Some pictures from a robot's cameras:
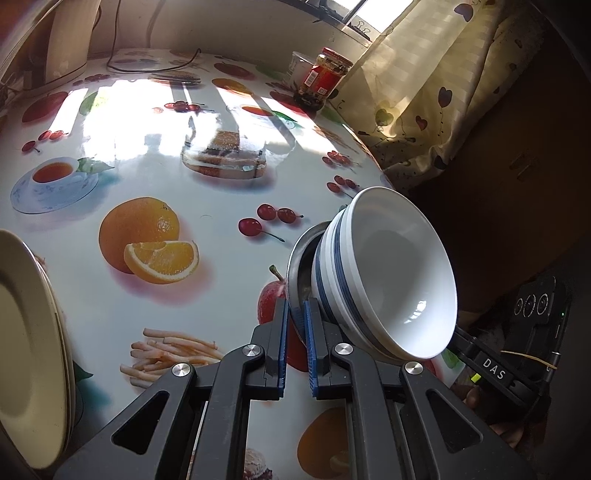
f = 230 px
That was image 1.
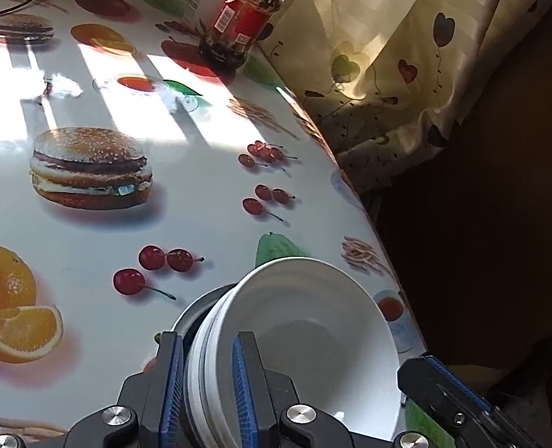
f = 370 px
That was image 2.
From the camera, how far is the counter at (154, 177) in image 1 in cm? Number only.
16
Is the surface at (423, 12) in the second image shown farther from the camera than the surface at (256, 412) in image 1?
Yes.
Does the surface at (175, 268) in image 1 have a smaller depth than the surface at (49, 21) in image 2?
Yes.
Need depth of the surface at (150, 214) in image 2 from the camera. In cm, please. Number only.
25
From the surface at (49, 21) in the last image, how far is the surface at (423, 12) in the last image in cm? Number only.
62
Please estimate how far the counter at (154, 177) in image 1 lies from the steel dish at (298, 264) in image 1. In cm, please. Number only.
14
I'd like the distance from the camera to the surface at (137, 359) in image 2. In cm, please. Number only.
19
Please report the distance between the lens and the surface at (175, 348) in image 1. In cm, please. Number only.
11
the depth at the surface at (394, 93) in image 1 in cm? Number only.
44
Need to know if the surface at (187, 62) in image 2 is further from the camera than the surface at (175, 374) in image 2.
Yes.
